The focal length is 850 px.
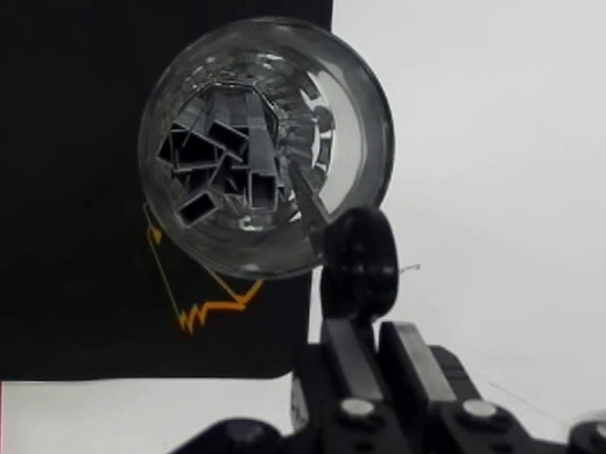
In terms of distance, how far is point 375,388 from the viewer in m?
0.140

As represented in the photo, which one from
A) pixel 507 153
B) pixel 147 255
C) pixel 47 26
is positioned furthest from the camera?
pixel 507 153

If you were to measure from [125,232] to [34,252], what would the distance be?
42 mm

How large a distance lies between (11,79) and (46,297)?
0.323 ft

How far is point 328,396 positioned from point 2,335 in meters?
0.273

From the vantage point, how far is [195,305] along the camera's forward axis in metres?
0.395

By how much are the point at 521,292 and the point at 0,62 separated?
0.268 meters

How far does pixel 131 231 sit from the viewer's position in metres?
0.383

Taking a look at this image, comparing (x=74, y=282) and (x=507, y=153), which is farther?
(x=507, y=153)

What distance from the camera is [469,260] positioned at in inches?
16.55

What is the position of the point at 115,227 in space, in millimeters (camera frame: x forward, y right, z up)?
(382, -86, 0)

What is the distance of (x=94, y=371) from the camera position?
1.283 ft

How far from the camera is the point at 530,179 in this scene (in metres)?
0.419

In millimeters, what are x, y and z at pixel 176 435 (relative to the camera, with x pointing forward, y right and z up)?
(408, -63, -103)

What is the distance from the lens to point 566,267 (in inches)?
16.95

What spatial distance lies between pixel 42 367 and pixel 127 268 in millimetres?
62

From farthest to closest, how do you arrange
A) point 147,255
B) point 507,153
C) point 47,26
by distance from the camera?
point 507,153 > point 147,255 > point 47,26

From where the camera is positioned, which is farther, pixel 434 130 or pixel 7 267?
pixel 434 130

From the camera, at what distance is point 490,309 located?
427mm

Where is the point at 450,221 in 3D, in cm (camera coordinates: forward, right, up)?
(41.5, 7.0, 0.2)

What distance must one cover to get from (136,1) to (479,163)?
17.5 cm

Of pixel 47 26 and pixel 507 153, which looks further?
pixel 507 153

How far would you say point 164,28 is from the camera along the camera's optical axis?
372 millimetres
